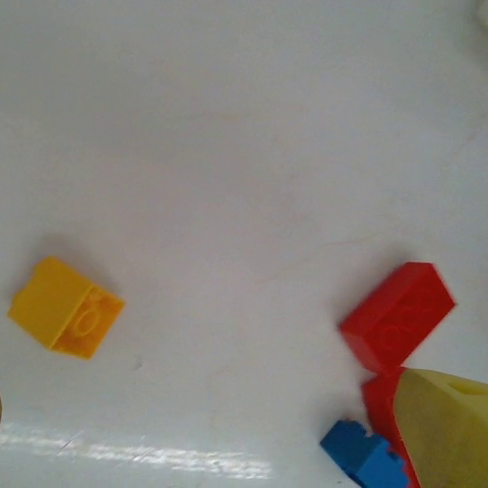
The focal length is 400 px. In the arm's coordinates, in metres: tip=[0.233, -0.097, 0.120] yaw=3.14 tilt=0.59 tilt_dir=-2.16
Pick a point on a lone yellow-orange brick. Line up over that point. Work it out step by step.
Lone yellow-orange brick: at (68, 308)
Spot straight below the gripper: (120, 322)
Error right in the image: about -0.026 m
Error up in the image: about 0.011 m
Image right, in the arm's axes = (cos(yaw), sin(yaw)) = (cos(3.14), sin(3.14)) = (-1.000, 0.002)
Image up, in the arm's axes = (-sin(yaw), cos(yaw)) = (-0.002, -1.000)
Move = error right * image right + error up * image up = -0.026 * (-1.000, 0.002) + 0.011 * (-0.002, -1.000) = (0.026, -0.011) m
Target = tip + move = (0.233, -0.097) + (0.026, -0.011) = (0.259, -0.108) m
Length of the move = sqrt(0.026^2 + (-0.011)^2) = 0.028 m
Lined up before the move (within 0.02 m)? 0.028 >= 0.02, so no
